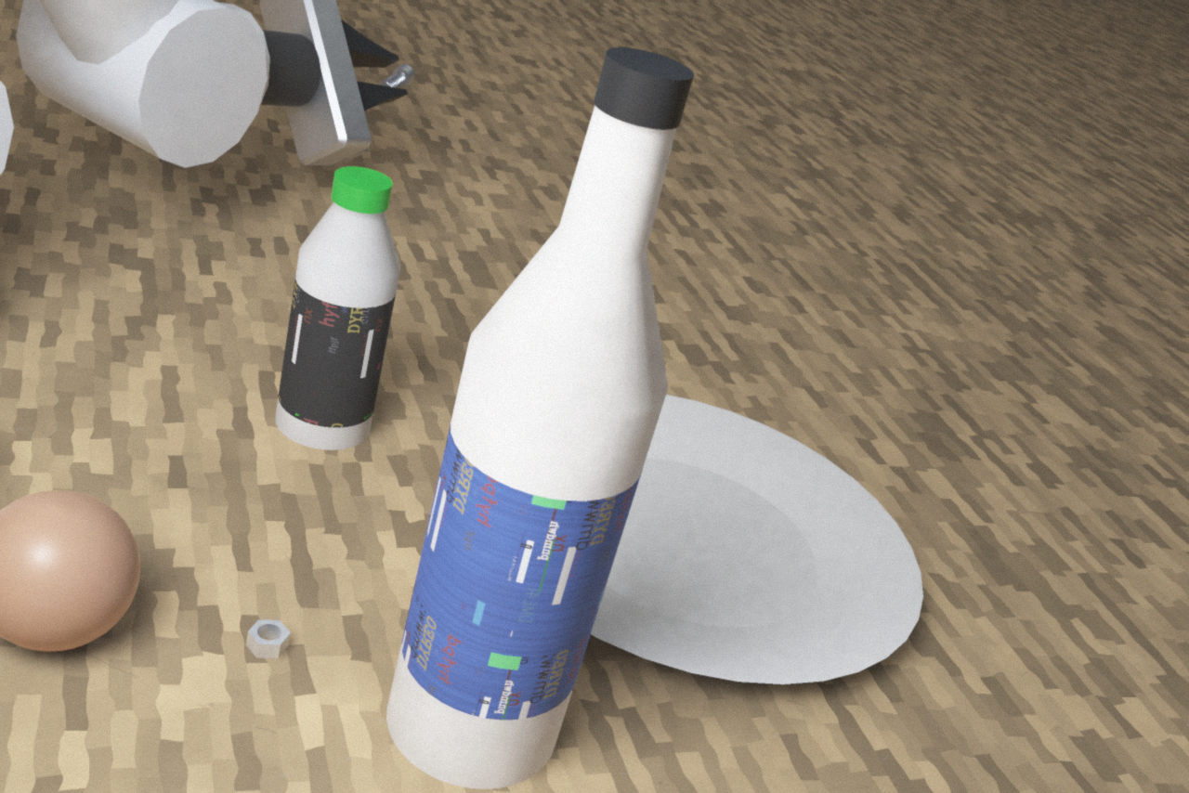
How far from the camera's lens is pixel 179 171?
99.2cm

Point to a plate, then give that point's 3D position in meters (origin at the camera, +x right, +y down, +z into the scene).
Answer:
(755, 558), at (0.091, 0.091, 0.726)

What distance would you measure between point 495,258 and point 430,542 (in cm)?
51.8

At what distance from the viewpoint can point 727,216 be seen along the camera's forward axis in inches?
47.40

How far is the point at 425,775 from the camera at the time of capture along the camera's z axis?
53.7 centimetres

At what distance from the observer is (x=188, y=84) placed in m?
0.803

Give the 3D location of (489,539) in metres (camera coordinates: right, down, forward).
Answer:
(-0.039, 0.053, 0.478)

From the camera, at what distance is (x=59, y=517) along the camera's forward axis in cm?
51.9

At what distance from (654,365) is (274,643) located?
22.8cm

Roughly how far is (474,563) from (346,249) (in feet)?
0.800

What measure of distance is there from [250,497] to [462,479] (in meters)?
0.231

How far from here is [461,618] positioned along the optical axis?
498 millimetres

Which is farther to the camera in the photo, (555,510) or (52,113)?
(52,113)

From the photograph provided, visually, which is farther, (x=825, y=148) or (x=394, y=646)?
(x=825, y=148)

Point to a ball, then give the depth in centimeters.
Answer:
(63, 570), 51.0 centimeters

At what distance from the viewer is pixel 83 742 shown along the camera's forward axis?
509 mm

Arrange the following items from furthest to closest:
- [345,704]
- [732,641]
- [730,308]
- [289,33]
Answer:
[730,308]
[289,33]
[732,641]
[345,704]

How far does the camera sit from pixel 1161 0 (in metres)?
3.487

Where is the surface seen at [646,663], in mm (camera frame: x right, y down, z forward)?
(26, 131, 632)
